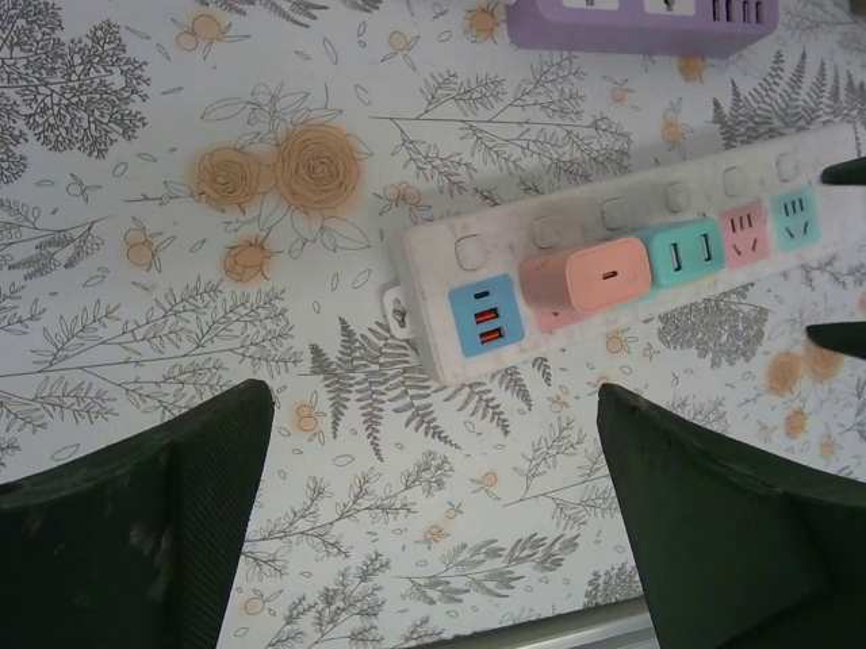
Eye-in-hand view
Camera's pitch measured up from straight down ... 19 degrees
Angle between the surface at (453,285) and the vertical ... 88 degrees
